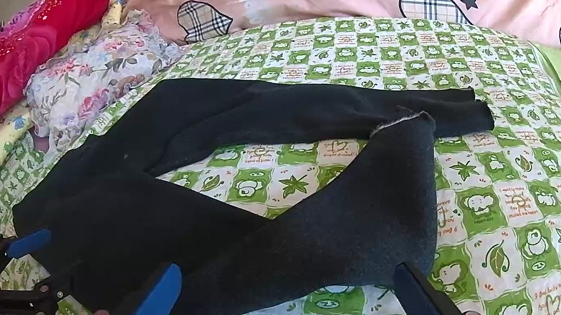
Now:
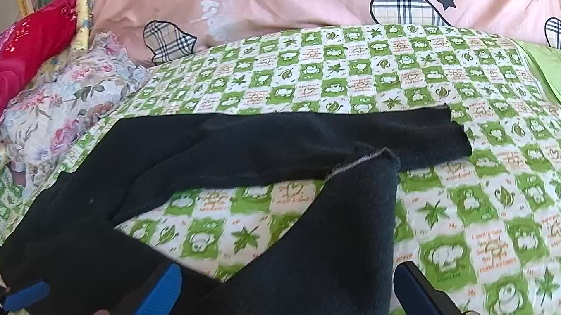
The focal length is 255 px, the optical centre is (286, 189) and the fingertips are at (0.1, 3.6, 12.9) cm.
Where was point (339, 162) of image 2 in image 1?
[382, 121]
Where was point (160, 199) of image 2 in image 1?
[202, 153]
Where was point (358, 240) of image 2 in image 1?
[406, 180]
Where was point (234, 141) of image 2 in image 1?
[279, 104]
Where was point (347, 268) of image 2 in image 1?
[398, 203]
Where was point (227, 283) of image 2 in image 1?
[276, 221]
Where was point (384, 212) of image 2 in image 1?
[426, 159]
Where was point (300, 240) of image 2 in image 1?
[351, 182]
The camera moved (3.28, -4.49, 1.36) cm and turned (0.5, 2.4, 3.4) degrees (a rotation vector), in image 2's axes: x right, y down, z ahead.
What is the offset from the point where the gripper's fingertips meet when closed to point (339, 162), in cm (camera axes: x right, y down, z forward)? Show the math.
In image 1: (382, 121)
Lens distortion: too large to triangulate
Depth by eye ≈ 24.2 cm
Right of the camera ≈ 5.2 cm
Down from the camera ≈ -2.7 cm
Offset = (right, down, depth) - fingertips = (5.2, -2.7, 24.2) - (0.1, 3.6, 12.9) = (5.1, -6.3, 11.3) cm
If I closed now, would that point be between the fingertips? no
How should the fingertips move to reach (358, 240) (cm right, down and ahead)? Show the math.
In image 1: (406, 180)
Lens distortion: small
Corrected for the turn = (406, 180) rotated by (-0.5, -2.4, -3.4) degrees = (393, 176)
Shift in y = 176 - 240 = -64 px
Pixels from centre = 176 - 189 = -13 px
Depth = (focal length × move down - pixels from centre × move ahead) / shift = (255 × (-4.49) - (-13) × 1.36) / (-64) = (-1144.95 - (-17.68)) / (-64) = -1127.27 / (-64) = 17.6 cm
Right of the camera ≈ 5.2 cm
Down from the camera ≈ 3.6 cm
Offset = (right, down, depth) - fingertips = (5.2, 3.6, 17.6) - (0.1, 3.6, 12.9) = (5.1, 0.0, 4.7) cm
If I closed now, would that point be between the fingertips? no
